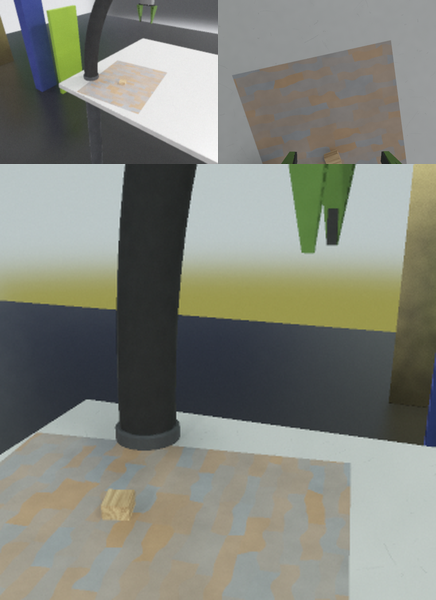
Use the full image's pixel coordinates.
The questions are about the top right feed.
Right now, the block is 33.5 cm from the gripper tips.
